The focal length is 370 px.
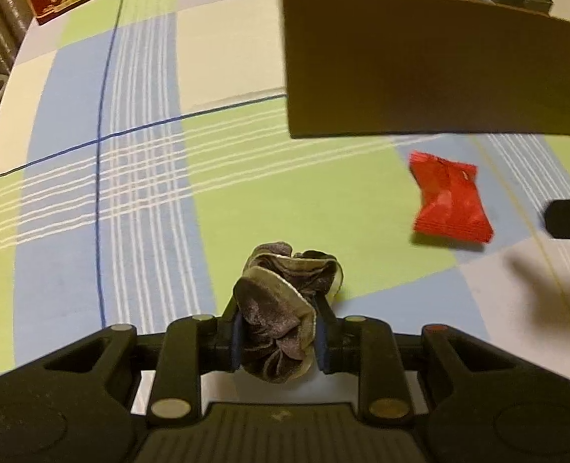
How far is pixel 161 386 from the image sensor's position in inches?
2.71

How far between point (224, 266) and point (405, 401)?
0.549 feet

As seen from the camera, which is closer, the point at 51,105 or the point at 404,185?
the point at 404,185

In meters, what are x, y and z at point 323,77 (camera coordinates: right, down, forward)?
(0.024, -0.092, 0.211)

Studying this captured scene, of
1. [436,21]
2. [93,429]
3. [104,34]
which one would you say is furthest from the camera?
[104,34]

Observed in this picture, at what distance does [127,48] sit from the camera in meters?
0.320

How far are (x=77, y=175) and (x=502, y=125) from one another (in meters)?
0.336

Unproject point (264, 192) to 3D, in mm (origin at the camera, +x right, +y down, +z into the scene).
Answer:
(-14, -26, 243)

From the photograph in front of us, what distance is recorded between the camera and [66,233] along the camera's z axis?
0.232 m

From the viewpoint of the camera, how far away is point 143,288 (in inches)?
8.42

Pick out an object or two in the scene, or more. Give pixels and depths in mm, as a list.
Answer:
- desk (139, 204): 242 mm

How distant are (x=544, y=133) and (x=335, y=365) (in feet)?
0.960

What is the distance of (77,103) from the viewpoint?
0.946 feet

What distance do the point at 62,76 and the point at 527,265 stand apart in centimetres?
44.0

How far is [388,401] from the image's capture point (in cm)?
6.5

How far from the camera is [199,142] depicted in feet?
0.865

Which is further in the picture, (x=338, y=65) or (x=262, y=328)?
(x=338, y=65)

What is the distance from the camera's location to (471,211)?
196mm
